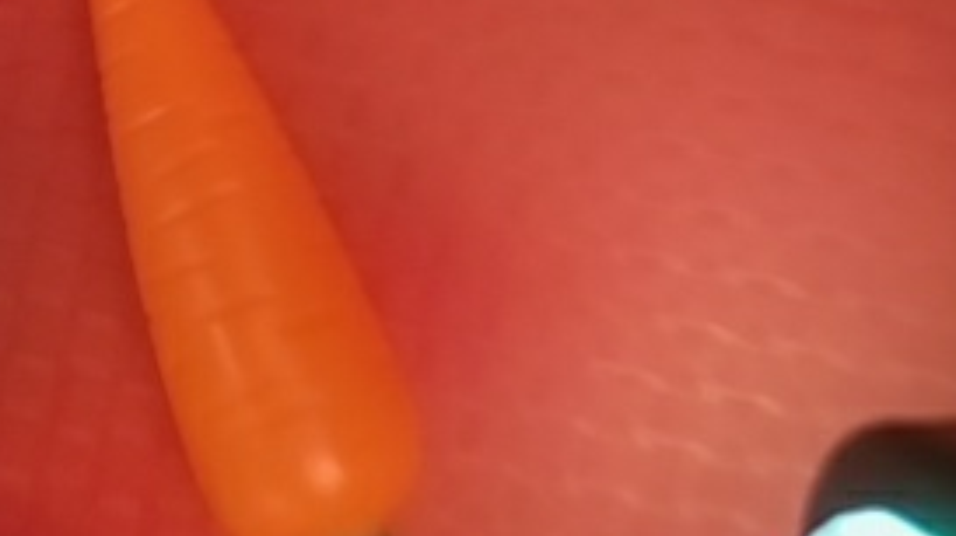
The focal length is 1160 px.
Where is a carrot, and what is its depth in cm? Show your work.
Location: (292, 404)
Opposite edges: (162, 374), (364, 293)
Apparent size = sqrt((364 - 162)**2 + (374 - 293)**2) = 218 px
True size ~ 2.8 cm
Depth = focal length * true size / apparent size = 1160 * 2.8 / 218 = 14.9 cm
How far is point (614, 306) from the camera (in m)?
0.161
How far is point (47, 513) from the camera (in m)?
0.161
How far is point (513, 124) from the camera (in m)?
0.163
